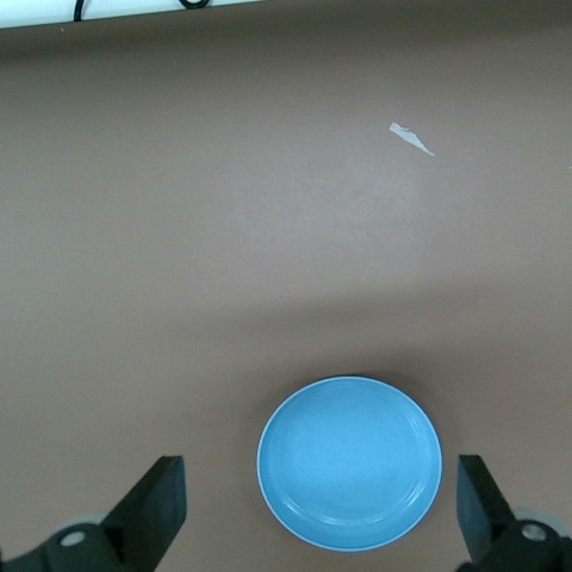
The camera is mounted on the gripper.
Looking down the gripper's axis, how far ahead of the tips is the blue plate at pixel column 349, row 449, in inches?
Approx. 13.4 in.
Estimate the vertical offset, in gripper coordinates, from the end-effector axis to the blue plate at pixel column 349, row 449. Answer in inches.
Down by 5.7 in.
